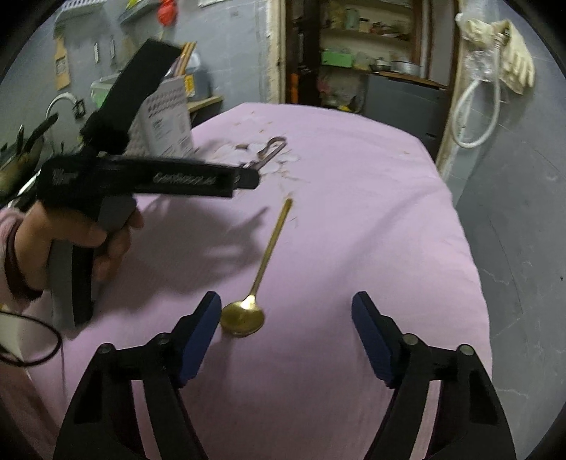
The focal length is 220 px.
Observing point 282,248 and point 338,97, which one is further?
point 338,97

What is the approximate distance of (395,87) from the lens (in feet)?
2.547

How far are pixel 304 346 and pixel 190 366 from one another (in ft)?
0.248

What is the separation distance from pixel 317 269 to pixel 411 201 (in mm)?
153

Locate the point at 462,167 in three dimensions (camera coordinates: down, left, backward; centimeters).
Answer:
(-28.2, -69.7, -60.5)

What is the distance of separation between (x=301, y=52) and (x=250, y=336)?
1.676m

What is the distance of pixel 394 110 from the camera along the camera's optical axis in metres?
0.859

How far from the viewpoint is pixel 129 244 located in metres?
0.134

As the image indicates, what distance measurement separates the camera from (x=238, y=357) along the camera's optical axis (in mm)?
117

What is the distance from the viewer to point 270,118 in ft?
1.335

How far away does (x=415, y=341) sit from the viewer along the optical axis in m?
0.068

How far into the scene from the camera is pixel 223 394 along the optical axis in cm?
10.0

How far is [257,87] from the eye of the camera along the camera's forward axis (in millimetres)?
698

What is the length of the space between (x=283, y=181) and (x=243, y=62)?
0.736 metres

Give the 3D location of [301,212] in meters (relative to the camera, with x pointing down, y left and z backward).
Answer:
(-0.026, -0.017, -0.210)

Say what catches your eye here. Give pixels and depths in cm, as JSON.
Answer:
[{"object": "peeler", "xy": [272, 149], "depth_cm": 31.6}, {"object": "gold spoon", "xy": [262, 269], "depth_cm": 16.5}]

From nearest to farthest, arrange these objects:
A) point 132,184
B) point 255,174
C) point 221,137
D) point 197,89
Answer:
point 132,184
point 255,174
point 221,137
point 197,89
